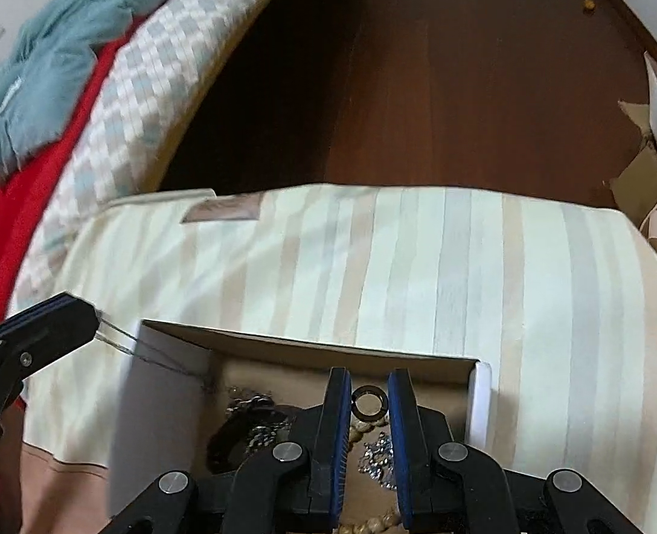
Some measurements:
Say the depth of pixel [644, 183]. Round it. Approx. 42 centimetres.
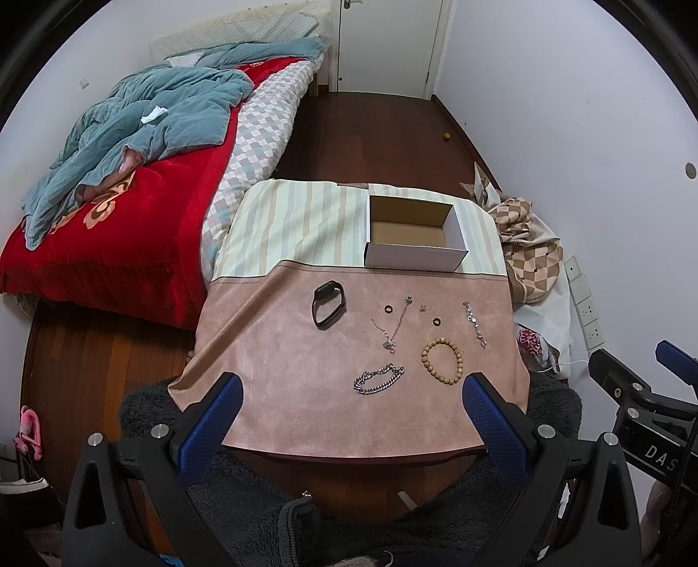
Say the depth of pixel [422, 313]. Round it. Approx. 45 centimetres.
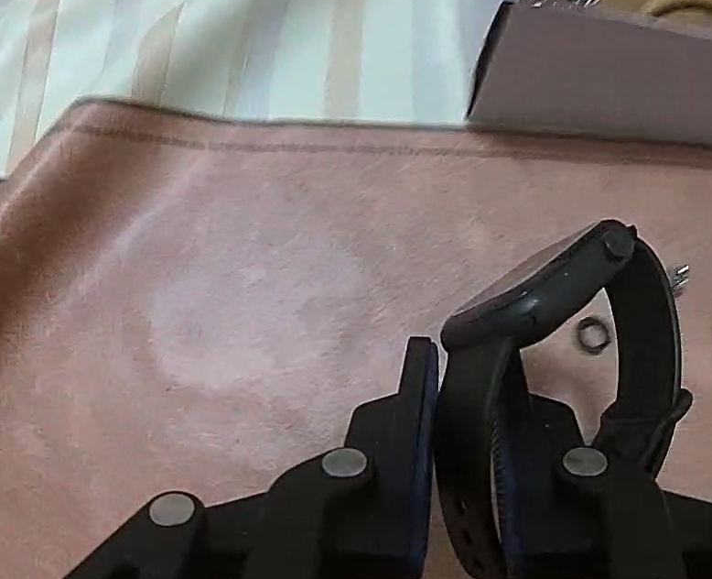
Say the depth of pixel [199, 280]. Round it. Approx. 19 centimetres.
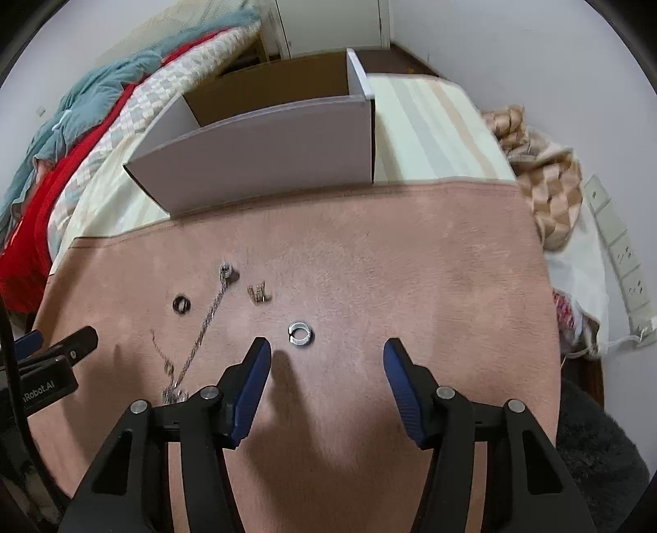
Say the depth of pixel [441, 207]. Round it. Approx. 16 centimetres.
